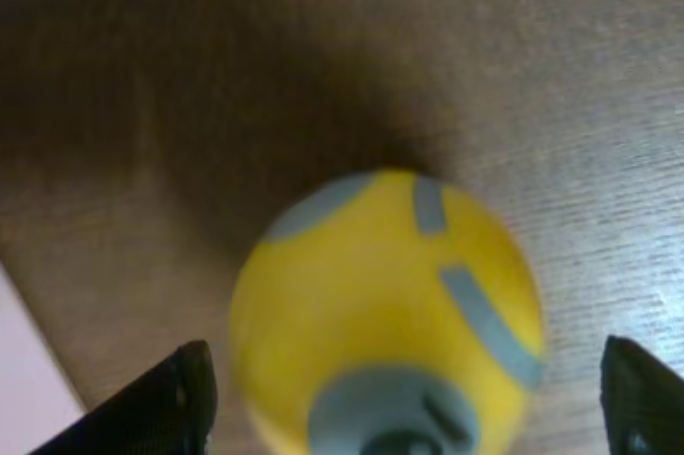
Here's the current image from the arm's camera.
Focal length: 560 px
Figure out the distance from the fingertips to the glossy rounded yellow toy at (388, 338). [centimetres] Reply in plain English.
Measured at the fingertips, my distance to the glossy rounded yellow toy at (388, 338) is 1.9 centimetres.
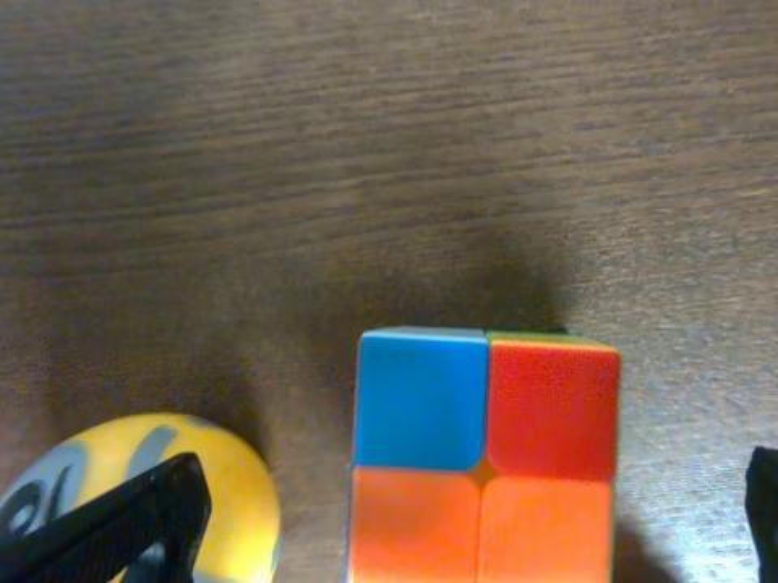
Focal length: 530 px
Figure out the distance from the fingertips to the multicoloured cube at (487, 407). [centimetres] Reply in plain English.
Measured at the fingertips, my distance to the multicoloured cube at (487, 407) is 1.4 centimetres.
